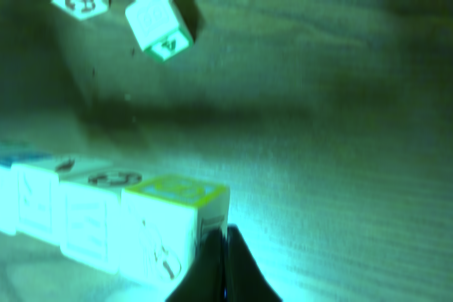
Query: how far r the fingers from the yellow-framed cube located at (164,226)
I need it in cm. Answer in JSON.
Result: {"value_cm": 2.3}
